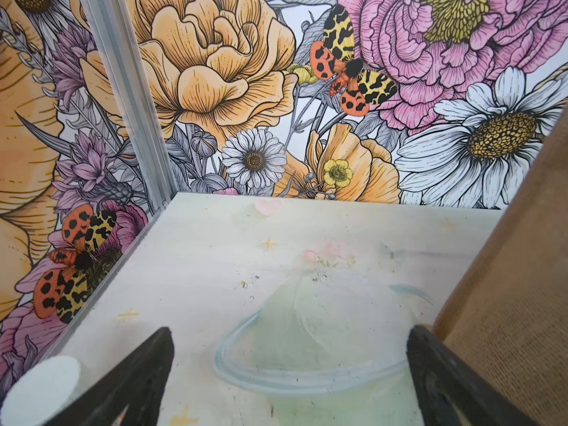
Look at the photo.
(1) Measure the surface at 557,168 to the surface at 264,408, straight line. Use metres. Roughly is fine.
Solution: 0.27
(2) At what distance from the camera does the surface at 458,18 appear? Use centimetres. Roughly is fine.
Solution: 32
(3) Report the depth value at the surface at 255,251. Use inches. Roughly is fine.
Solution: 14
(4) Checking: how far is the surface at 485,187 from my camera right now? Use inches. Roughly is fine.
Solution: 18
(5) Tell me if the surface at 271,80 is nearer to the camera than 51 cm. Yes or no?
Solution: Yes
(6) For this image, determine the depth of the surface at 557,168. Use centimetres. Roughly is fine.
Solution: 13
